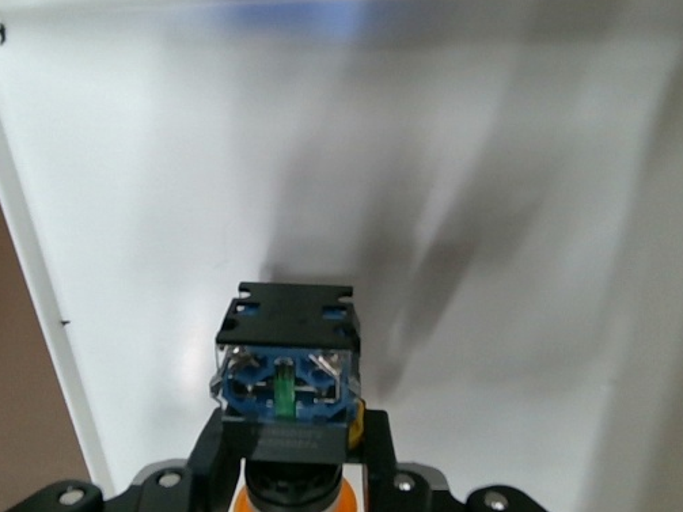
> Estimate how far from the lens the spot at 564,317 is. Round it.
0.17 m
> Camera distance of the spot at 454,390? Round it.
0.18 m
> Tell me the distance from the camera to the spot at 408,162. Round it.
0.15 m
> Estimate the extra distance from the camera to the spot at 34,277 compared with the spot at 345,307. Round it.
0.03 m
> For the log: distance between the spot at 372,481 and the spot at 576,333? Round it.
0.09 m
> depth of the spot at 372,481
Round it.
0.12 m
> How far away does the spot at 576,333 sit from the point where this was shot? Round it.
0.17 m
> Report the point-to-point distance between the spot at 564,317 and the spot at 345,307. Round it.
0.08 m
